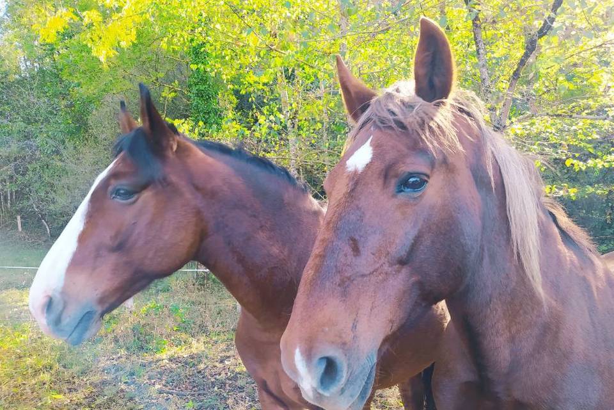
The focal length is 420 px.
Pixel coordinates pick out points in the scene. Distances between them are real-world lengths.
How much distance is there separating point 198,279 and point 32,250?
1272cm

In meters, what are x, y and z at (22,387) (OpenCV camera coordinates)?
(-2.95, 1.88, 4.39)

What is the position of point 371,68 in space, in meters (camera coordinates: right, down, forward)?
(0.88, -1.86, 5.77)

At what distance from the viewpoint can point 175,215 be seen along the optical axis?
88.2 inches

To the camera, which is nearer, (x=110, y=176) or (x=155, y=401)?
(x=110, y=176)

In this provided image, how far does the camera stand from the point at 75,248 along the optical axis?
82.7 inches

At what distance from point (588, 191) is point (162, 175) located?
606 cm

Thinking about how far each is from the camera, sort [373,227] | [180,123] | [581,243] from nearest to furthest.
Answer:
[373,227]
[581,243]
[180,123]

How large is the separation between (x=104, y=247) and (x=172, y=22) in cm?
736

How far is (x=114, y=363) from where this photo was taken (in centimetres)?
530

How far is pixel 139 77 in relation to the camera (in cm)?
1491

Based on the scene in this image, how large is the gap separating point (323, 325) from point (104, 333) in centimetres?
614

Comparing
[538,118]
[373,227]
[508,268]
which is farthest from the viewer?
[538,118]

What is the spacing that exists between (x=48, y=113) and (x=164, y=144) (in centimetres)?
2109

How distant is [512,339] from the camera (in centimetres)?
161

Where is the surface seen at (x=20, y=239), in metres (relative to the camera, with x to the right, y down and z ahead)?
(-12.75, 1.55, 18.86)

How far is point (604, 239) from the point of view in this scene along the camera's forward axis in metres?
9.00

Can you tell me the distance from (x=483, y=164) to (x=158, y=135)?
1.64 metres

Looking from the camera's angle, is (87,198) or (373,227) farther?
(87,198)

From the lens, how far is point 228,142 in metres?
6.34

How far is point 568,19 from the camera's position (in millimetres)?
3160

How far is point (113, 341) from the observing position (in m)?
6.02

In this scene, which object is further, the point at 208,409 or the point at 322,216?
the point at 208,409
